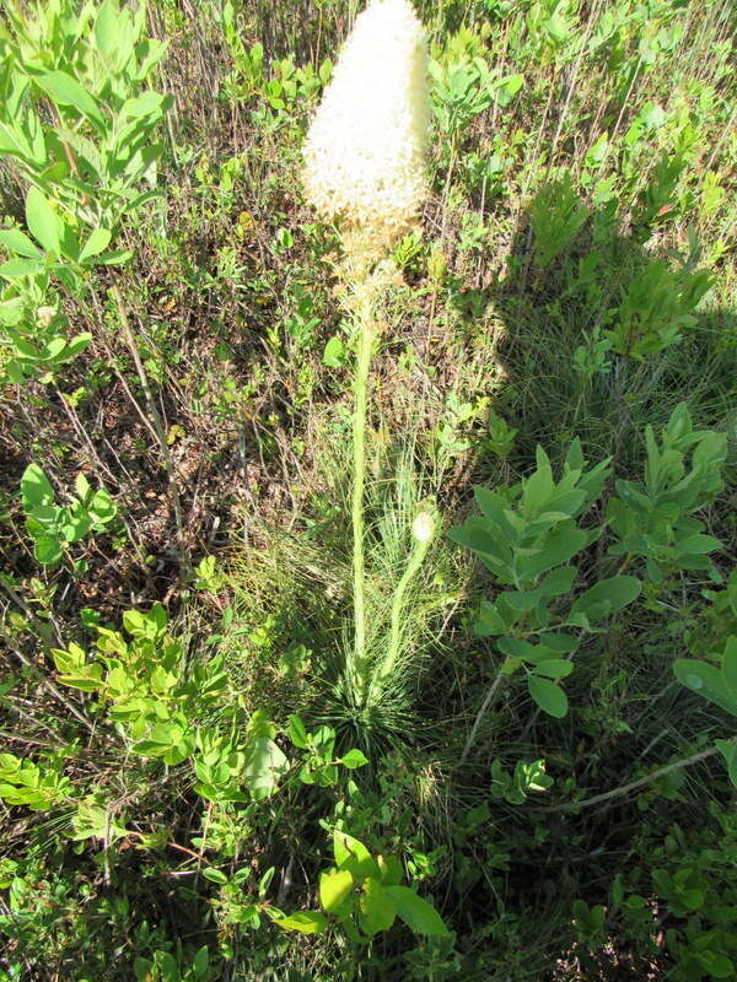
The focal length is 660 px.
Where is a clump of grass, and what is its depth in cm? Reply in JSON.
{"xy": [326, 594], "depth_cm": 74.8}
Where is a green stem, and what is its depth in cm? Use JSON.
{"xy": [360, 495], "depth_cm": 52.8}
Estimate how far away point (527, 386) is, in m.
0.882
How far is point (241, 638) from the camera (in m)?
0.674
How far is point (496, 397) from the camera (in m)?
0.902
